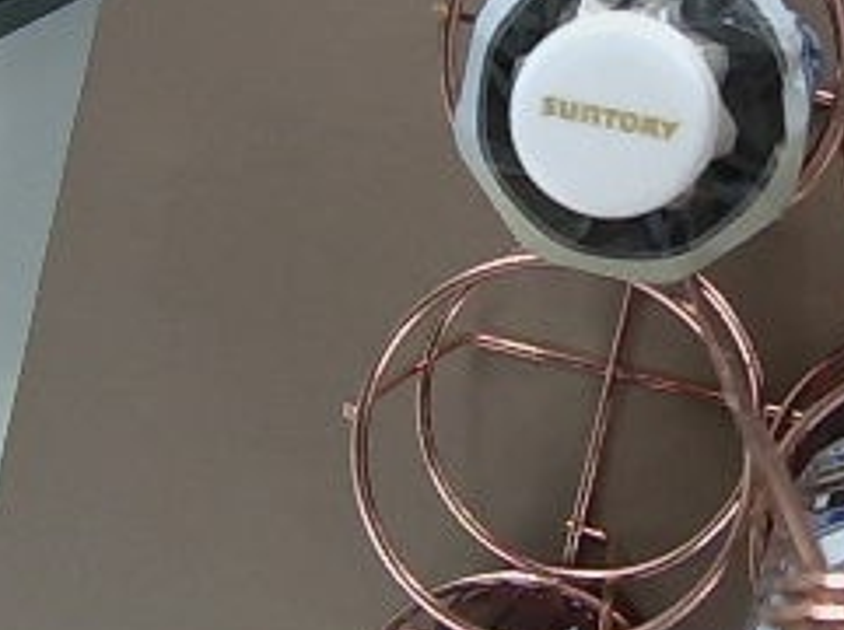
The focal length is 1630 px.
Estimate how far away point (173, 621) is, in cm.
48.0
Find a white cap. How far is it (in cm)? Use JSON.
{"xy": [618, 99], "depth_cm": 24.4}
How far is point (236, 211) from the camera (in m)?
0.473
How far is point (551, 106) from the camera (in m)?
0.245
